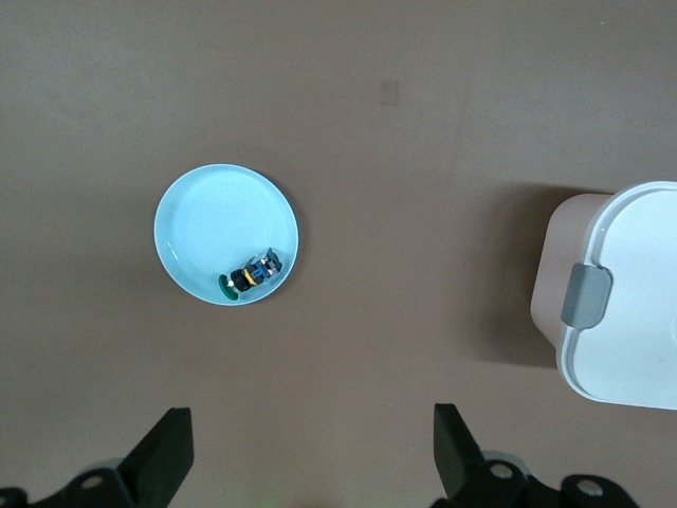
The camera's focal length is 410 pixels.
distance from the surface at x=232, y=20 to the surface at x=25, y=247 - 0.405m
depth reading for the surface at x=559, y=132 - 0.514m
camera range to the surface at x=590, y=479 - 0.097m
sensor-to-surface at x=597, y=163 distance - 0.523m
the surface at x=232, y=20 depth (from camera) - 0.483m
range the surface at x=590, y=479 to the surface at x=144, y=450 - 0.119m
